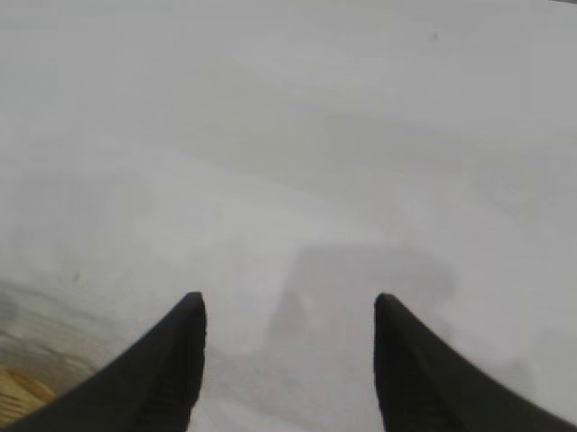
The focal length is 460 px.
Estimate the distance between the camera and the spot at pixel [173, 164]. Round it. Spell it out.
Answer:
Twenty-nine centimetres.
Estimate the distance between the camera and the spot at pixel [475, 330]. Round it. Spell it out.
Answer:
Twenty-three centimetres.
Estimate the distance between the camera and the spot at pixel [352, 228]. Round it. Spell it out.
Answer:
Twenty-six centimetres.
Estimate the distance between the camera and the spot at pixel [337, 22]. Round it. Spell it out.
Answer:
Twenty-nine centimetres.
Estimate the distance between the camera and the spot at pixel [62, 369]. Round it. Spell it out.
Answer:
Twenty-seven centimetres.
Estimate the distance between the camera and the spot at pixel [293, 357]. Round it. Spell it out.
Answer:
Twenty-five centimetres.
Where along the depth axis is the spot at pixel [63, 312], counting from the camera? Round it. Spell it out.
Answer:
Twenty-eight centimetres.
